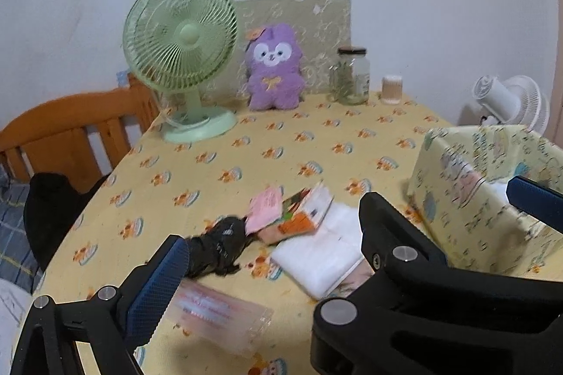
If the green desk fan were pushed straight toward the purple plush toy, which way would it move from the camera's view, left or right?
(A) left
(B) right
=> B
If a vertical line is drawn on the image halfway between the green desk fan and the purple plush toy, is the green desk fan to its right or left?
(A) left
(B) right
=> A
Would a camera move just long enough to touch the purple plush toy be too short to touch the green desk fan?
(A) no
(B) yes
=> A
